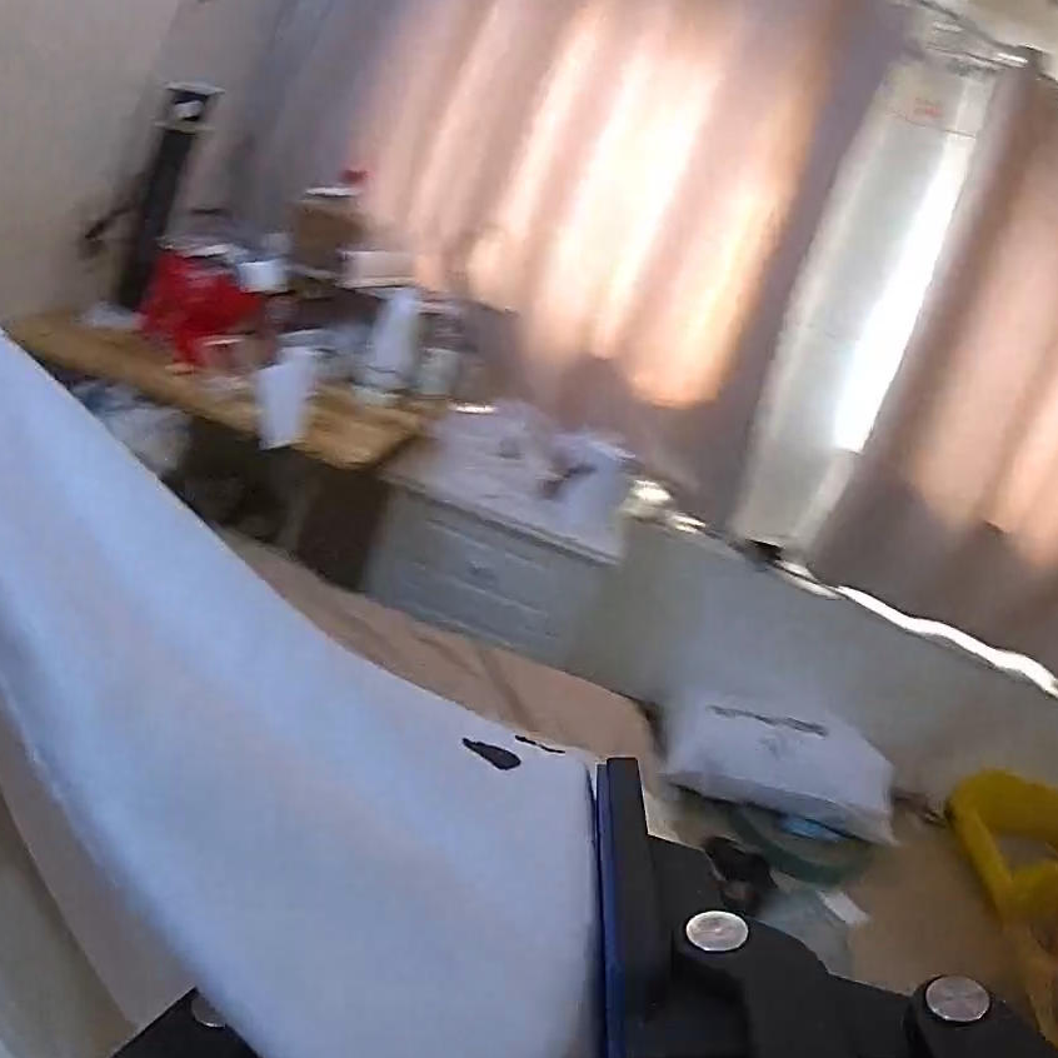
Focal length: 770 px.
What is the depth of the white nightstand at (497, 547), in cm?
159.5
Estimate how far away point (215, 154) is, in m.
1.533
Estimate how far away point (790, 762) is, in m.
1.751
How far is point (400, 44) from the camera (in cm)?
151.4
